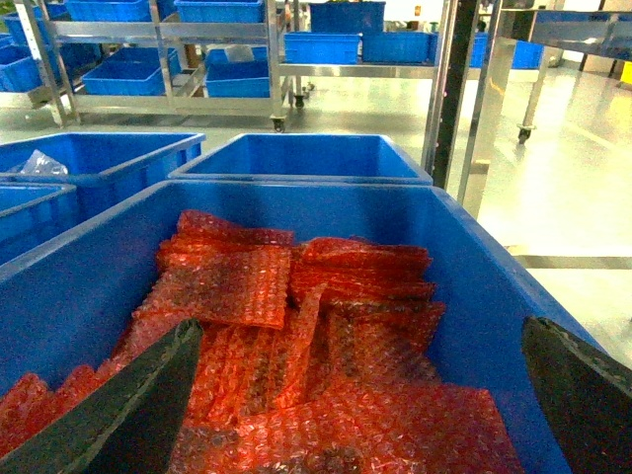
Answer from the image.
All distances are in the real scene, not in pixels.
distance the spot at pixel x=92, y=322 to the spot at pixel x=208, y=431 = 15.9 centimeters.
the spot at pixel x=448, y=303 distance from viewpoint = 36.8 centimeters.
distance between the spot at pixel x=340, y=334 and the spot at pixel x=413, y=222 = 20.4 centimeters.
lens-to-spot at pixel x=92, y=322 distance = 32.5 centimeters.
